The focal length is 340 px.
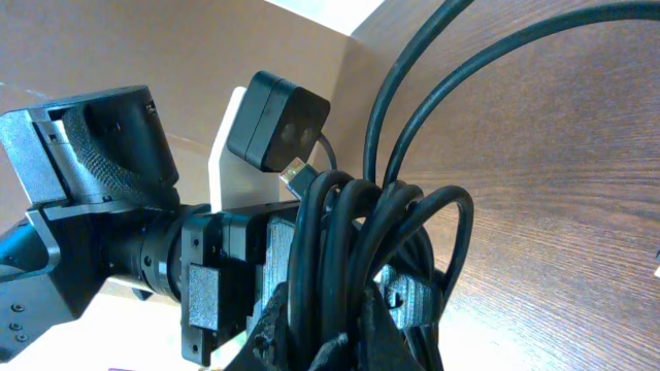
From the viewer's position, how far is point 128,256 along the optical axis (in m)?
0.190

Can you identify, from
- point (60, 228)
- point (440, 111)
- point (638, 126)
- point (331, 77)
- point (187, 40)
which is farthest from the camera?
point (331, 77)

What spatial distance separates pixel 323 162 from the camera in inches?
31.63

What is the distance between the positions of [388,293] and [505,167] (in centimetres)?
21.7

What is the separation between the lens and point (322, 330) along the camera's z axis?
7.9cm

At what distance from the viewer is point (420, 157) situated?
0.431 metres

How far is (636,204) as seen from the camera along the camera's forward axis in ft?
0.645

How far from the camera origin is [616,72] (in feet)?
0.748

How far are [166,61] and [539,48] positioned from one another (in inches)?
30.93

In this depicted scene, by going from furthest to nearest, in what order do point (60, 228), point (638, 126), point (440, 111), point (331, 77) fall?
point (331, 77) > point (440, 111) > point (638, 126) > point (60, 228)

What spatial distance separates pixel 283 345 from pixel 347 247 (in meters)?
0.028

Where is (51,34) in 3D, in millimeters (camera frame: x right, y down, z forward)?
(-608, -330, 731)

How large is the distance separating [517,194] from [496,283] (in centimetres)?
7.6

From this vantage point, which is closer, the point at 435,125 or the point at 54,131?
the point at 54,131

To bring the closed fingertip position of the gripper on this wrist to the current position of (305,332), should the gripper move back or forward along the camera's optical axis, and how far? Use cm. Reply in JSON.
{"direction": "back", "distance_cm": 1.7}

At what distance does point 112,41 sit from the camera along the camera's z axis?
764 millimetres

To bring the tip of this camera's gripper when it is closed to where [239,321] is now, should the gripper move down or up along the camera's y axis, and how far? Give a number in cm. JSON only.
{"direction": "down", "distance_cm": 2.7}

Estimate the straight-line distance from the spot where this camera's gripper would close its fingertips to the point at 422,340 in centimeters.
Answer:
5.9

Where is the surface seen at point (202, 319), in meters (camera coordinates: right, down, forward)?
(-0.052, 0.057, 0.139)

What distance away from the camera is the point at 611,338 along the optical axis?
0.191m

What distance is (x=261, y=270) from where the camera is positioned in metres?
0.150

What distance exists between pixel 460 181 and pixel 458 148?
41mm

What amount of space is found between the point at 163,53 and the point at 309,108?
2.580 ft

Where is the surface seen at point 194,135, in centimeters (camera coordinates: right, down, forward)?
(-33.3, -12.2, 83.7)

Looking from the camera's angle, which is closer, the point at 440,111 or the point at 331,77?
the point at 440,111

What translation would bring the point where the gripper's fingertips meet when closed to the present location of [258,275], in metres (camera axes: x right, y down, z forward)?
(-0.031, 0.006, 0.056)
